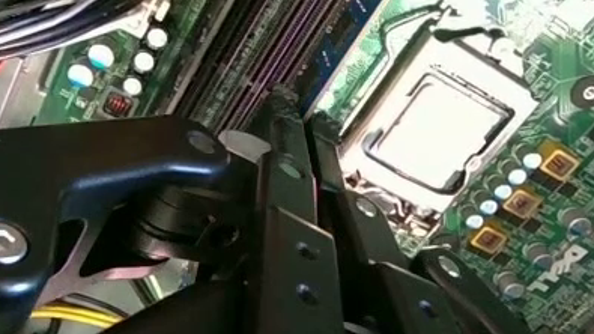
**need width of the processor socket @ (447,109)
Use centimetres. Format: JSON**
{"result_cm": 5.5}

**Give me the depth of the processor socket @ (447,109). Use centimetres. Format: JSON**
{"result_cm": 19.2}

